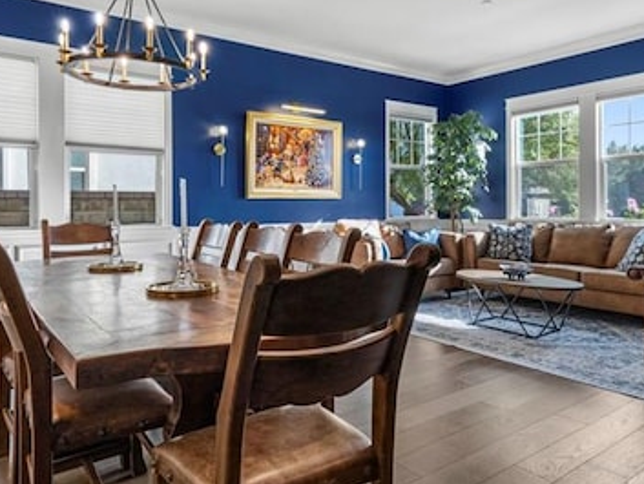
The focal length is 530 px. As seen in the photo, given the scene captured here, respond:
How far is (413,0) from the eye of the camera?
14.5ft

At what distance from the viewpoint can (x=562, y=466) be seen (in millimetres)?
2221

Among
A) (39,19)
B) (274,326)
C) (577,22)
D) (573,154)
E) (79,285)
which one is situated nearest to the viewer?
(274,326)

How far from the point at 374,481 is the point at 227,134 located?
170 inches

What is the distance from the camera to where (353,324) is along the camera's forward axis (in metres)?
1.05

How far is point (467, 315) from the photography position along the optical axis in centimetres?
499

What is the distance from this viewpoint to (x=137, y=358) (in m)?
1.14

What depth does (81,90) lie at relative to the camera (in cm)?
435

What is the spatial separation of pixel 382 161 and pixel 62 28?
173 inches

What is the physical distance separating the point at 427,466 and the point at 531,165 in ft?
16.5

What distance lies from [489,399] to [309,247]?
4.94ft

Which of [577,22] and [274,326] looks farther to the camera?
[577,22]

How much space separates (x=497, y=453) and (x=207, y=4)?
4.04m

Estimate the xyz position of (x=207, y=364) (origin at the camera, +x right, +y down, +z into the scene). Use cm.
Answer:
(-26, 27, 122)

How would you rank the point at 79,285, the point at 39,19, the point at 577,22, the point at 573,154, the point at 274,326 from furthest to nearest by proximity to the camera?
the point at 573,154, the point at 577,22, the point at 39,19, the point at 79,285, the point at 274,326

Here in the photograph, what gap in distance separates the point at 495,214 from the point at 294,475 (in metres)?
6.09

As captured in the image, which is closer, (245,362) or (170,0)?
(245,362)

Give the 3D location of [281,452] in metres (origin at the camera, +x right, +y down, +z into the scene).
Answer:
(-0.09, 0.49, 1.26)

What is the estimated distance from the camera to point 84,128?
440 cm

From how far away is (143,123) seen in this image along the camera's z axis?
4681 mm

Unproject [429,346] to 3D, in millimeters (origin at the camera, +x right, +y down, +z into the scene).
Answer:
(803, 765, 3989)

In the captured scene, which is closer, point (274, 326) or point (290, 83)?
point (274, 326)

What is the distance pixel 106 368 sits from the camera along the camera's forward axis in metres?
1.11
